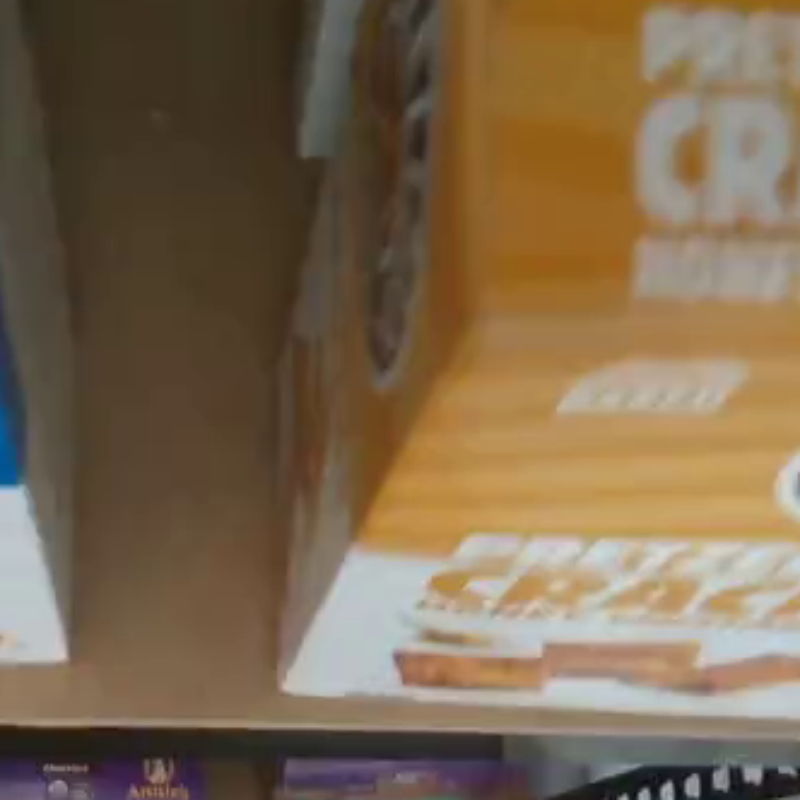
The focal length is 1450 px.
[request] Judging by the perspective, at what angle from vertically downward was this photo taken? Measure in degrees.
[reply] 20°
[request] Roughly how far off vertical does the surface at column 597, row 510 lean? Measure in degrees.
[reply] 3°
